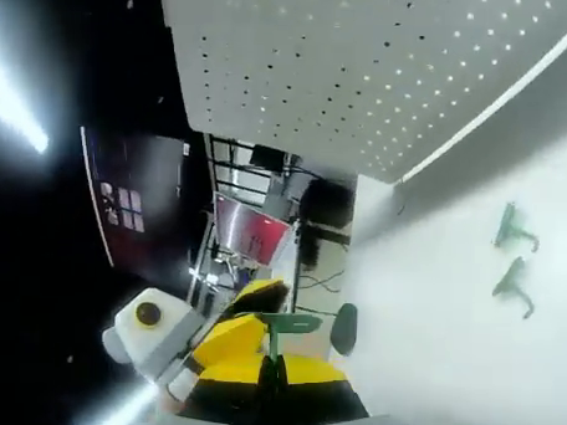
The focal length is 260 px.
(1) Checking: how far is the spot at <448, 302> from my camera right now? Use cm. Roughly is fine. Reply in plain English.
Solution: Measured from the camera, the spot at <448, 302> is 24 cm away.
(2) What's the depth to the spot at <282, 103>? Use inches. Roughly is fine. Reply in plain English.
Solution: Along the camera's viewing axis, the spot at <282, 103> is 13 in out.
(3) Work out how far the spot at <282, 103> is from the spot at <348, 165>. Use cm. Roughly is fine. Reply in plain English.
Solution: The spot at <282, 103> and the spot at <348, 165> sit about 16 cm from each other.
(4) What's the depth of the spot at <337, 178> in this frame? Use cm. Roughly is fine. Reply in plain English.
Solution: The z-distance from the camera to the spot at <337, 178> is 258 cm.
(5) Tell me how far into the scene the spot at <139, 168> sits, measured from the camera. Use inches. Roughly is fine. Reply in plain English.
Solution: The range from the camera to the spot at <139, 168> is 24 in.
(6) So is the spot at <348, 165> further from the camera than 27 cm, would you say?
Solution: Yes
